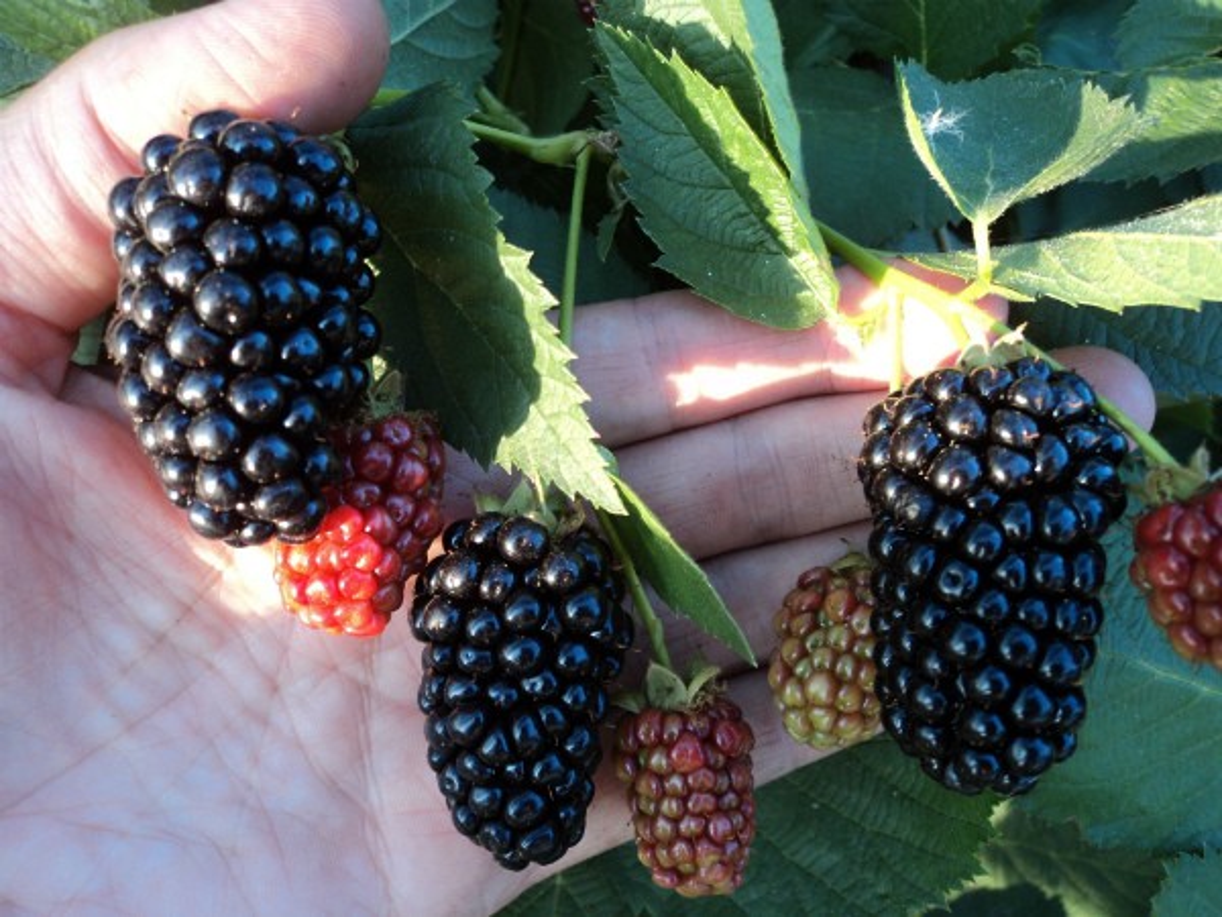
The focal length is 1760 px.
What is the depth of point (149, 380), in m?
0.18
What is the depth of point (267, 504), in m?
0.18
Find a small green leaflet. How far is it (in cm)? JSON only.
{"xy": [471, 302], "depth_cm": 20.2}
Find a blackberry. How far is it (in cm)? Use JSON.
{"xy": [241, 318], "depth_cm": 18.1}
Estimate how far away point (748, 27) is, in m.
0.20
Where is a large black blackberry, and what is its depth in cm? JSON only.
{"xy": [988, 563], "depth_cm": 18.4}
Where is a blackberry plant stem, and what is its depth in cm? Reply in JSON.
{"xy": [978, 316], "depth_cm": 20.0}
